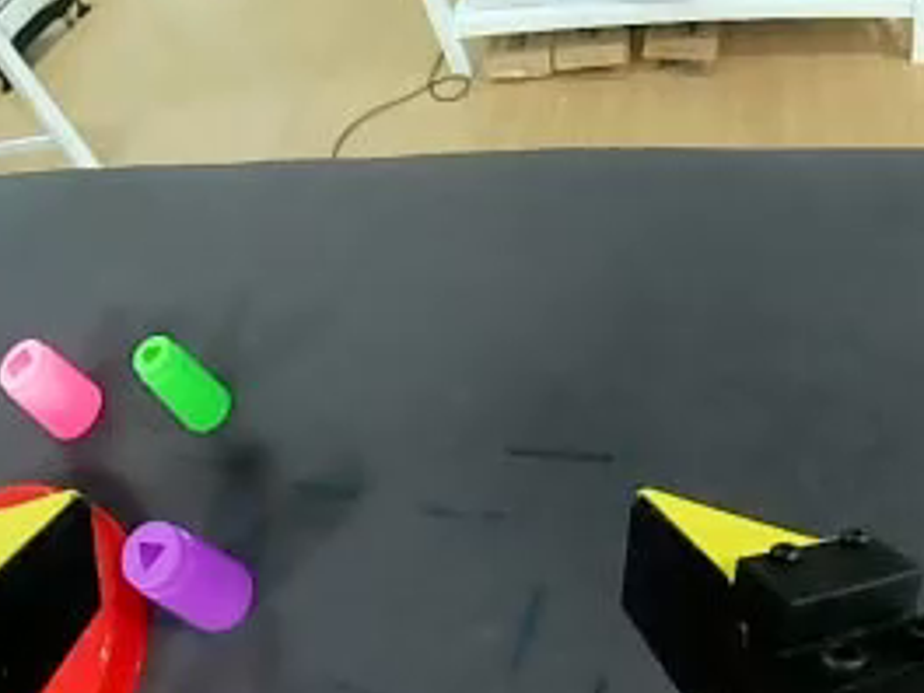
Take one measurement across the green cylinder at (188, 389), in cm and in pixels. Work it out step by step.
Physical size ≈ 5.7 cm
Opposite edges: (142, 343), (221, 423)
Size in pixels = √((221 - 142)² + (423 - 343)²) = 112 px
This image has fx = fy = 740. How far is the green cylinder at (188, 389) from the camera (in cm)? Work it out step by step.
Distance from the camera = focal length · physical size / size in pixels = 740 · 5.7 / 112 = 37.7 cm
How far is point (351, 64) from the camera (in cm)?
200.7
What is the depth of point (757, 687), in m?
0.063
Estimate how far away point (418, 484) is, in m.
0.308
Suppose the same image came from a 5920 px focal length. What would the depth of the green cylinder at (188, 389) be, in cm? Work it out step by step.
Distance from the camera = focal length · physical size / size in pixels = 5920 · 5.7 / 112 = 301.3 cm
